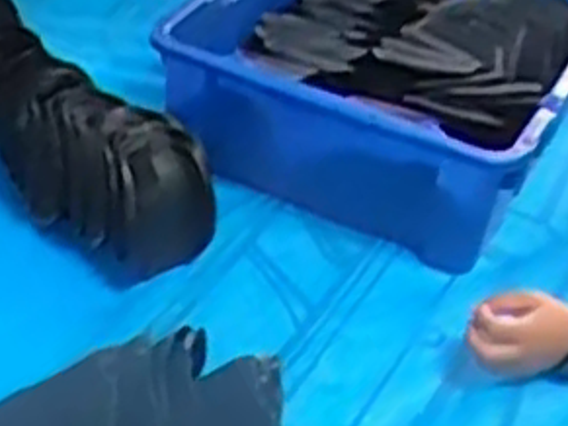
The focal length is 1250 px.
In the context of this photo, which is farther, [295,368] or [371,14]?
[371,14]

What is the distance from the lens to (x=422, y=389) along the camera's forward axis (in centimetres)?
124.8

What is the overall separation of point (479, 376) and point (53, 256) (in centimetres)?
46.9

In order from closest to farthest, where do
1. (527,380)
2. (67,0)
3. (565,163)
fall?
(527,380)
(565,163)
(67,0)

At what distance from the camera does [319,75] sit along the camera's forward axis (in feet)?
5.456

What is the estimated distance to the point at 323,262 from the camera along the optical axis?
1365 mm

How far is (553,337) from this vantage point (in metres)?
1.238

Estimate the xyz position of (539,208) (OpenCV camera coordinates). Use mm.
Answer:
(317, -6, 1551)

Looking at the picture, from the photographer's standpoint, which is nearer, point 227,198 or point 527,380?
point 527,380

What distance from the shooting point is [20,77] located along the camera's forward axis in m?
1.520

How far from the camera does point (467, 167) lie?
1.358 metres

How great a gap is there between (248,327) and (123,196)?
18.7 centimetres

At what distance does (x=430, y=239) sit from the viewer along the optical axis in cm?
146.3

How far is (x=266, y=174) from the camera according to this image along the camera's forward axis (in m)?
1.504

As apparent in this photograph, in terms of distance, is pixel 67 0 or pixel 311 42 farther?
pixel 67 0

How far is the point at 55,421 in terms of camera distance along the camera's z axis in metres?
1.072

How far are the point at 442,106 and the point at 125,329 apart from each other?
1.936 ft

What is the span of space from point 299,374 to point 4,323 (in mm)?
310

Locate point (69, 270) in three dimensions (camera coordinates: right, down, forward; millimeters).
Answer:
(-231, 62, 1335)

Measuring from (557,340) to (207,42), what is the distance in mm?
586

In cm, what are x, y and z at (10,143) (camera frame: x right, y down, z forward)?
(-33.5, -8.5, 152.3)

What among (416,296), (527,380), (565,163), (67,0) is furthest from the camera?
(67,0)

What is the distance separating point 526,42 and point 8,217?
2.719 feet
